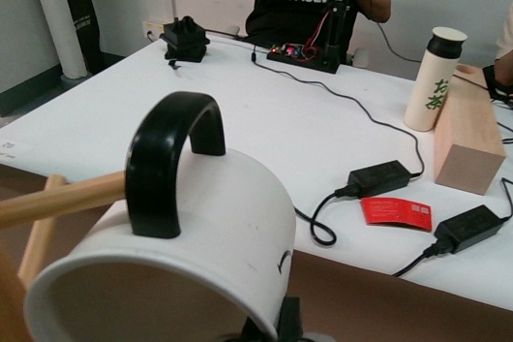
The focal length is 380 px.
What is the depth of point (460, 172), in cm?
67.1
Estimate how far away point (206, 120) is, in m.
0.14
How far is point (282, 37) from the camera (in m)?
1.33
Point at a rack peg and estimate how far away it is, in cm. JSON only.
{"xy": [56, 200], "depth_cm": 11.6}
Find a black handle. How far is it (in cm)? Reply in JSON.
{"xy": [168, 160], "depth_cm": 10.2}
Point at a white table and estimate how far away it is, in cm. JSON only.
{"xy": [279, 125], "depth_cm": 78.1}
